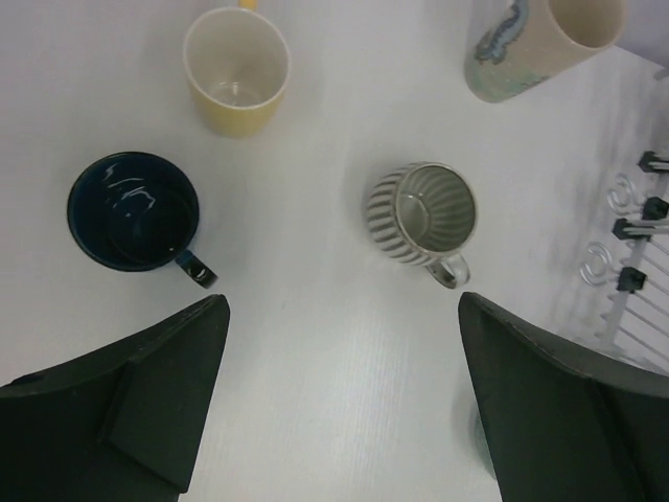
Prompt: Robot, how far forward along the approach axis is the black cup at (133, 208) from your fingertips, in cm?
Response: 18.5 cm.

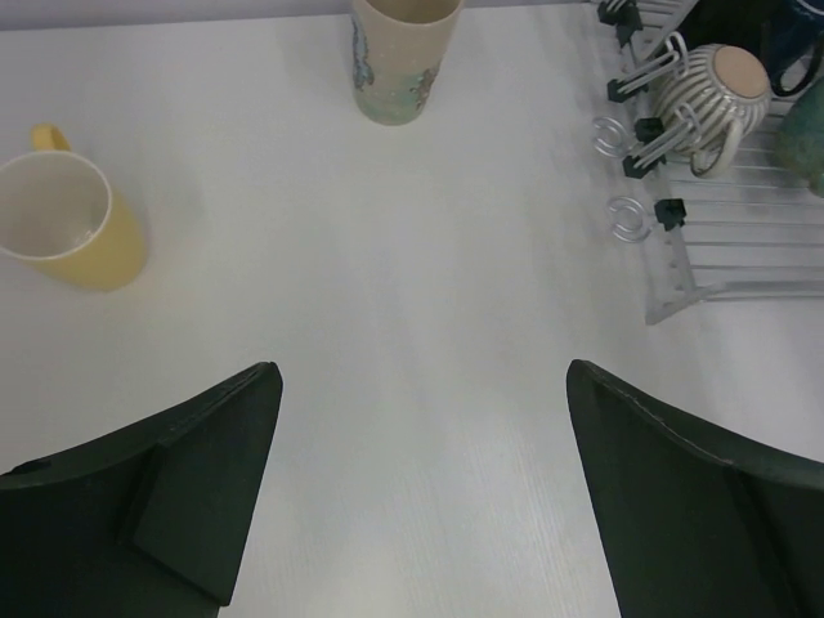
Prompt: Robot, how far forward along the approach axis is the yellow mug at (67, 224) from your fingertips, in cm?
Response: 23.4 cm.

